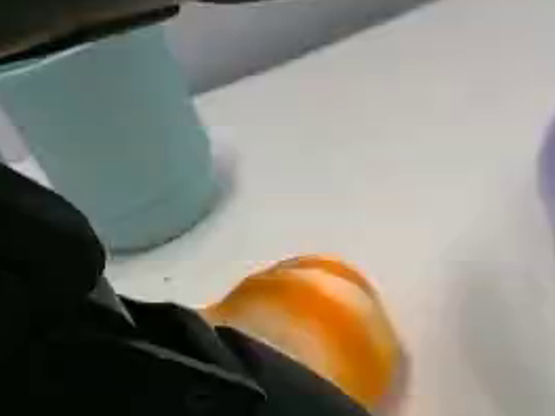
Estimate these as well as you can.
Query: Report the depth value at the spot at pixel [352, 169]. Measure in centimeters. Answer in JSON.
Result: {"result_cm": 38.4}
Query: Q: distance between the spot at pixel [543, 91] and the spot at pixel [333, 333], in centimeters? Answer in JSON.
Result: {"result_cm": 20.0}
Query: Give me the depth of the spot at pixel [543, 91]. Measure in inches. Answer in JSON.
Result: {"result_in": 15.0}
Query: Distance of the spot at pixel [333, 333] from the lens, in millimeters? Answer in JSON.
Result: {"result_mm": 235}
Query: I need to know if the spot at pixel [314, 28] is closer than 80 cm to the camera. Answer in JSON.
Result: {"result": true}
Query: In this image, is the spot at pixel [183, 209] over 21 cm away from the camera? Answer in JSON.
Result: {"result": true}
